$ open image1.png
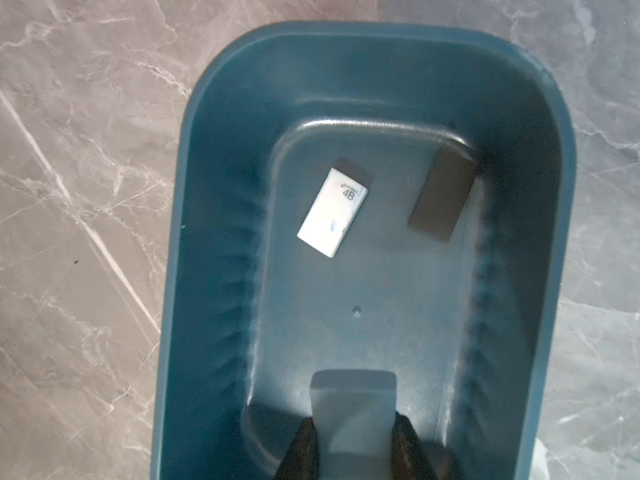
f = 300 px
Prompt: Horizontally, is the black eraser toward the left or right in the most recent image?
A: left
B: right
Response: B

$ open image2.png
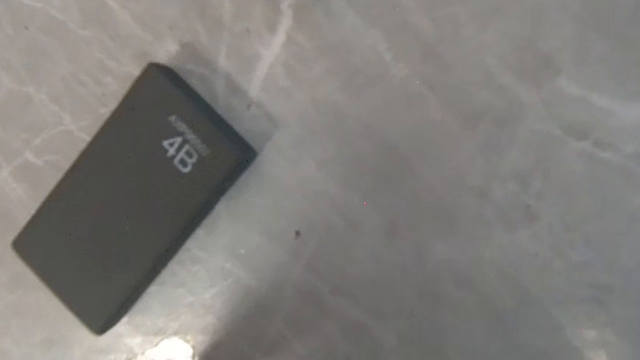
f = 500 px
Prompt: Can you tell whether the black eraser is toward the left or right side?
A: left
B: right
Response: A

